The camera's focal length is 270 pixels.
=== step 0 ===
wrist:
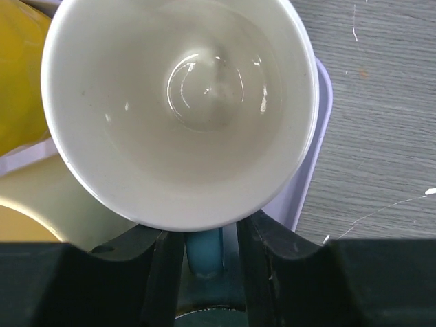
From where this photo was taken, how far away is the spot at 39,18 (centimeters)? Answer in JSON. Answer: {"value_cm": 14.8}
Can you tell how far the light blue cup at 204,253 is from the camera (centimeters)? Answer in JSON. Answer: {"value_cm": 11.7}
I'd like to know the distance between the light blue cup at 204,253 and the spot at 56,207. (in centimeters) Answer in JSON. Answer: {"value_cm": 6.5}
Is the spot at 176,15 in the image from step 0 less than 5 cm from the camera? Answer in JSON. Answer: {"value": false}
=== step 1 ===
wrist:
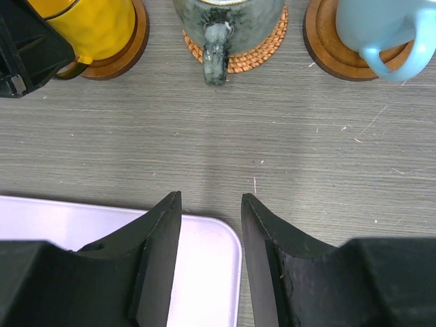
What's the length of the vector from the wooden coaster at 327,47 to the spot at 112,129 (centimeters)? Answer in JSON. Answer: {"value_cm": 23.3}
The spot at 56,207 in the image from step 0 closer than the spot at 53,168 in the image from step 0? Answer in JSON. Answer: {"value": true}
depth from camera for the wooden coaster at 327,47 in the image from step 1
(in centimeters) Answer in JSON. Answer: {"value_cm": 25.6}
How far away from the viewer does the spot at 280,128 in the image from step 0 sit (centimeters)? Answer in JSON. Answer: {"value_cm": 10.0}
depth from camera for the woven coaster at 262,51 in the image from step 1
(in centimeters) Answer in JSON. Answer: {"value_cm": 26.7}
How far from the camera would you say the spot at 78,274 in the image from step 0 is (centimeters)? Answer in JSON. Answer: {"value_cm": 3.5}
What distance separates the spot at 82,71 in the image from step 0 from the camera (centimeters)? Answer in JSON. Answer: {"value_cm": 9.2}
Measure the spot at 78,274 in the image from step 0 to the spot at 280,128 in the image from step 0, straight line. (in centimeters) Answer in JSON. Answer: {"value_cm": 8.2}
